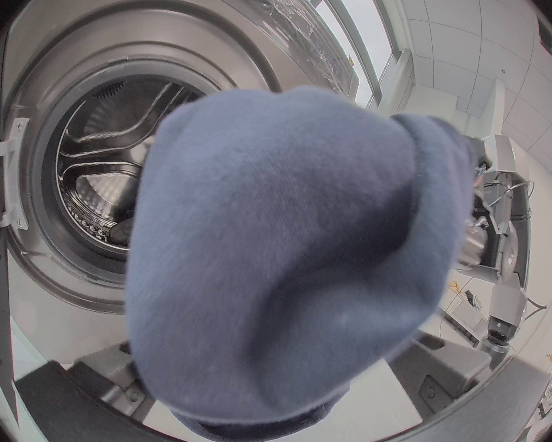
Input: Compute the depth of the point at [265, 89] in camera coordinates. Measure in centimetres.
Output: Approximately 20.0 centimetres
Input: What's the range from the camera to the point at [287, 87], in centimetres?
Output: Approximately 21.2 centimetres
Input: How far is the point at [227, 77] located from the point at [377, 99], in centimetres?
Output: Approximately 233.2 centimetres
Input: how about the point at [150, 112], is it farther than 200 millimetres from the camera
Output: Yes
